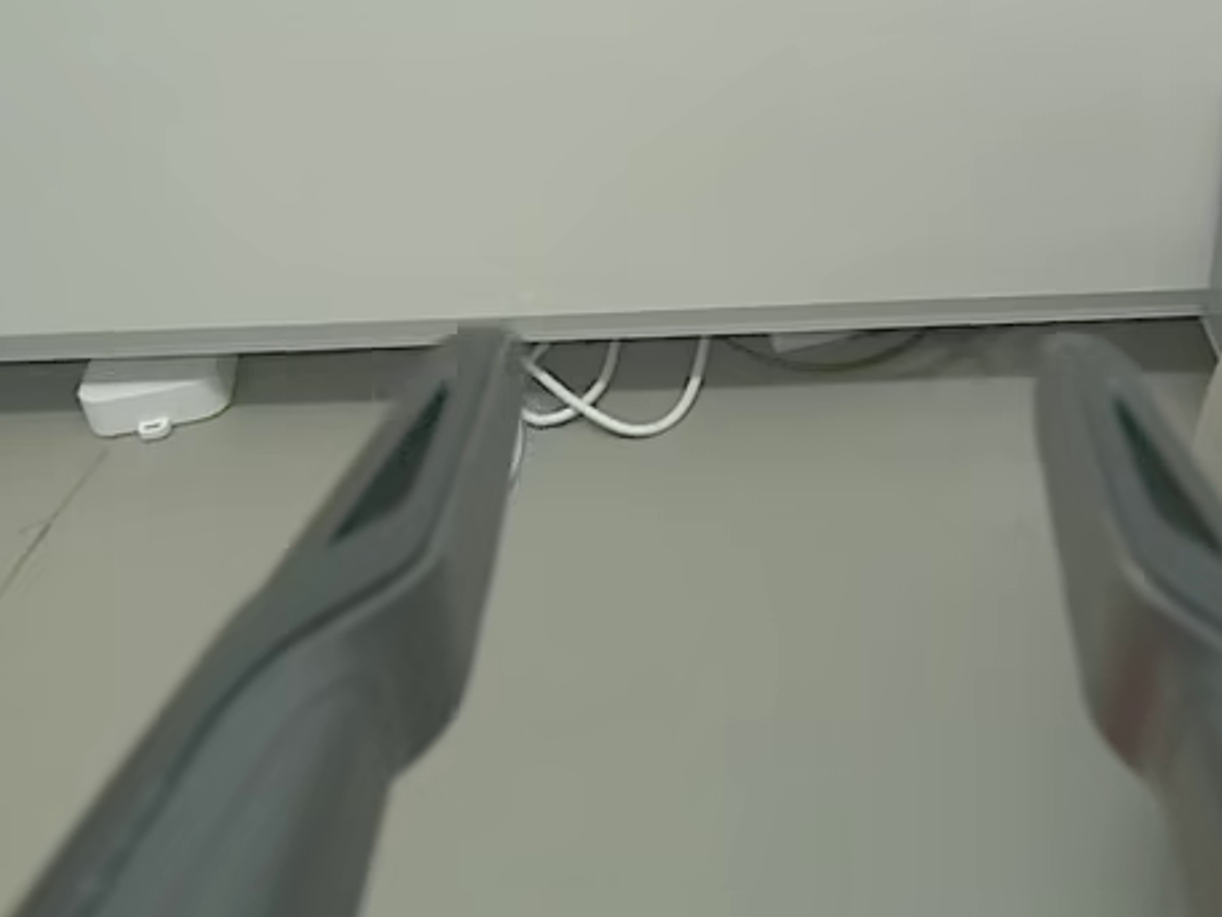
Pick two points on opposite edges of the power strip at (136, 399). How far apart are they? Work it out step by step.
Physical span ≈ 9.7 cm
Edge pixels: (78, 402), (231, 396)
Apparent span = √((231 − 78)² + (402 − 396)²) = 153 px
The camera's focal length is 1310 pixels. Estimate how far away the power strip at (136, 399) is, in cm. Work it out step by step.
Distance = focal length × physical span ÷ apparent span = 1310 × 9.7 ÷ 153 = 83.1 cm
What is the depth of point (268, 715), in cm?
7.1
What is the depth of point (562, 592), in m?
0.74
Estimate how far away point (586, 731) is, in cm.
66.6
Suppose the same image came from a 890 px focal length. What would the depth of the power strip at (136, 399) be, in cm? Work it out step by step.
Distance = focal length × physical span ÷ apparent span = 890 × 9.7 ÷ 153 = 56.4 cm
